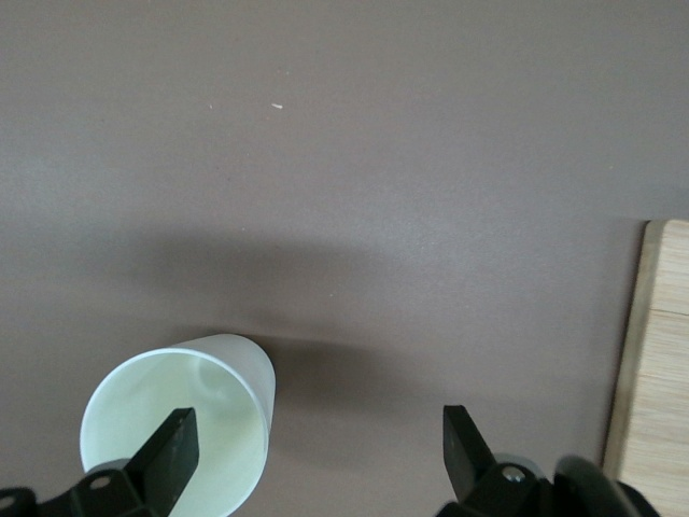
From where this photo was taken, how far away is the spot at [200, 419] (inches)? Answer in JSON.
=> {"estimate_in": 9.5}
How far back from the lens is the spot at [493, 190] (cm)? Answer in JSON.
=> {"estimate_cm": 24.5}
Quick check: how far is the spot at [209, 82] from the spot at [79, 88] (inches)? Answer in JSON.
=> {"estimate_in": 3.0}
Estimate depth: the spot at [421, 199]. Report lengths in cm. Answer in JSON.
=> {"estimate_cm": 24.5}
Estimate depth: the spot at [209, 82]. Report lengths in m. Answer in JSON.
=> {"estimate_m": 0.243}
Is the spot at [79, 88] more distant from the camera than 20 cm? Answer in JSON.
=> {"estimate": true}
